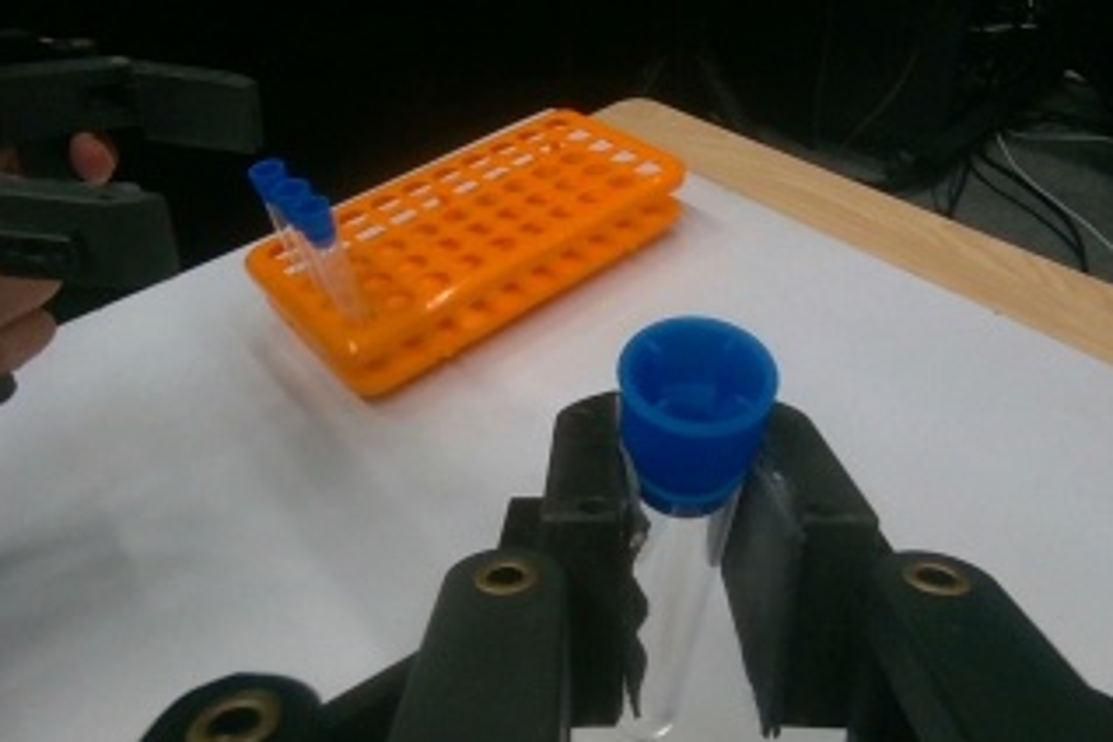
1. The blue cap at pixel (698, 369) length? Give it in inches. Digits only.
0.9
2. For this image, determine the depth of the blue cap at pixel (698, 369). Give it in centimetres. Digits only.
8.8
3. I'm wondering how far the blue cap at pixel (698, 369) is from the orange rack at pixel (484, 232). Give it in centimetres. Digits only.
36.6
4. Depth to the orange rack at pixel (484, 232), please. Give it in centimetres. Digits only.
43.2
